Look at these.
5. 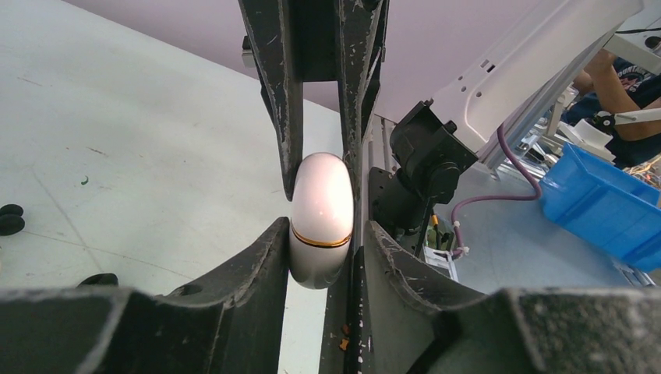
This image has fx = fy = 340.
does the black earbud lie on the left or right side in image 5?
left
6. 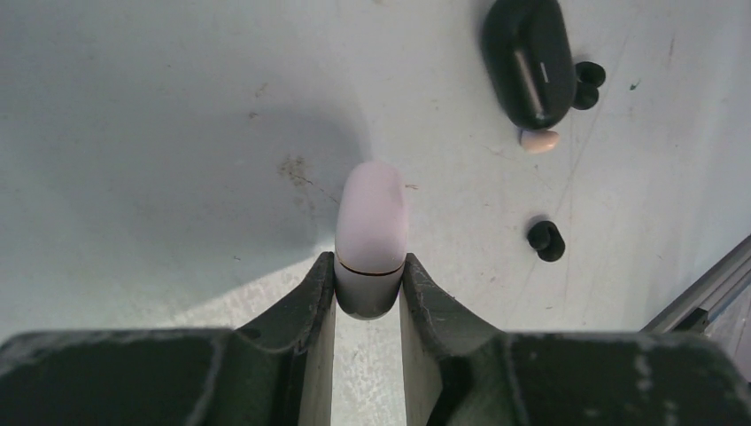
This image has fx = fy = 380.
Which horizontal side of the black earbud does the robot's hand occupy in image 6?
left
